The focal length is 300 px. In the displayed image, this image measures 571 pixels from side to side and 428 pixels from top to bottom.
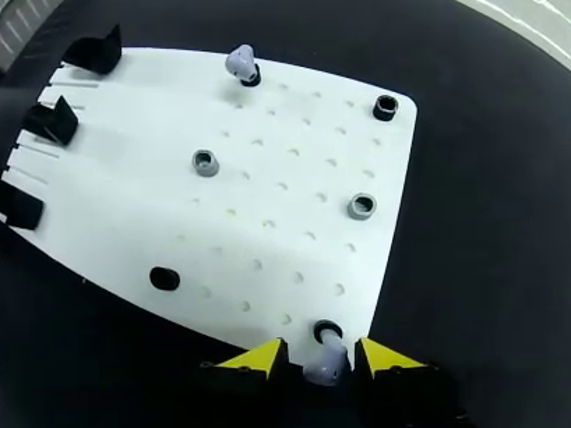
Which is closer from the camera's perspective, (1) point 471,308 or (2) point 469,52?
(1) point 471,308

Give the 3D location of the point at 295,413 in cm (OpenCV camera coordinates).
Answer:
(0.1, 9.8, 12.2)

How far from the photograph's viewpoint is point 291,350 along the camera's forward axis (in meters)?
0.127

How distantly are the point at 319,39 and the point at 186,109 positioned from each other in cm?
10.1

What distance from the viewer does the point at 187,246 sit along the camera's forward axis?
0.141 m

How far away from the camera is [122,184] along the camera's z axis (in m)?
0.152

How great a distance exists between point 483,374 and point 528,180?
131mm

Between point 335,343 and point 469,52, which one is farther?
point 469,52

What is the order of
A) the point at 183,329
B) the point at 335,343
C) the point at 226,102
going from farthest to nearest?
the point at 226,102 → the point at 183,329 → the point at 335,343

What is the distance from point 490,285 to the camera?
0.437 ft

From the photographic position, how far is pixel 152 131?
159 millimetres

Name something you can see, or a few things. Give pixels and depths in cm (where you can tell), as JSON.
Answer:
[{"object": "small pale earbud", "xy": [324, 358]}, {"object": "black socket", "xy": [327, 325], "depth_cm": 12.3}]

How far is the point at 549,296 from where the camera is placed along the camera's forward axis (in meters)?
0.128

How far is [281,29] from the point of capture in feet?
0.603

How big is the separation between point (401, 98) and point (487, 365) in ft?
0.548

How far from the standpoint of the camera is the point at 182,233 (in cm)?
14.3

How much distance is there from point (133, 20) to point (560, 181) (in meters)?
0.382

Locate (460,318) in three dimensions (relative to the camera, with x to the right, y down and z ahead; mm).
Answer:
(91, 55, 130)
